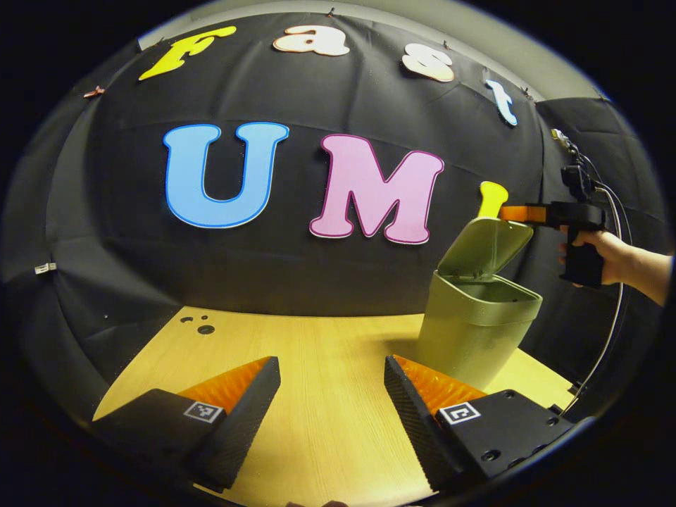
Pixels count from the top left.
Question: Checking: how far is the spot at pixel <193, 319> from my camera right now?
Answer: About 57.7 centimeters

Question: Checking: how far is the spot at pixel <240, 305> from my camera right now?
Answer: About 63.1 centimeters

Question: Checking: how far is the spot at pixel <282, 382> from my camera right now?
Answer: About 39.9 centimeters

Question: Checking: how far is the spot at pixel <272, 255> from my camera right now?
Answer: About 56.9 centimeters

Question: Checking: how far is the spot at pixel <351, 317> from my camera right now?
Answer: About 70.7 centimeters

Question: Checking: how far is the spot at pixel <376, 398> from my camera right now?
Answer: About 36.9 centimeters

